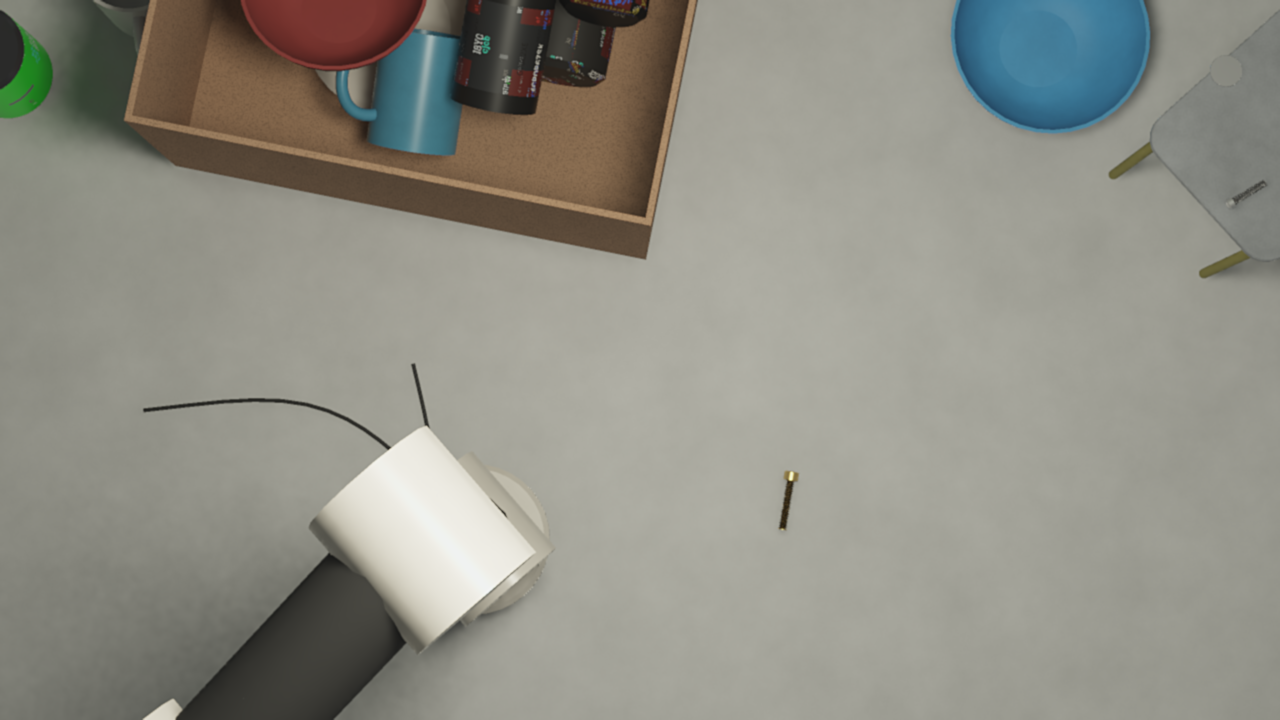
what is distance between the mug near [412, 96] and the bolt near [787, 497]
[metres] 0.45
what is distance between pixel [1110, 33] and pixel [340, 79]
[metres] 0.64
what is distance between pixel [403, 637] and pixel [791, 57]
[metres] 0.78
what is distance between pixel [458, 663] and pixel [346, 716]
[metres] 0.10
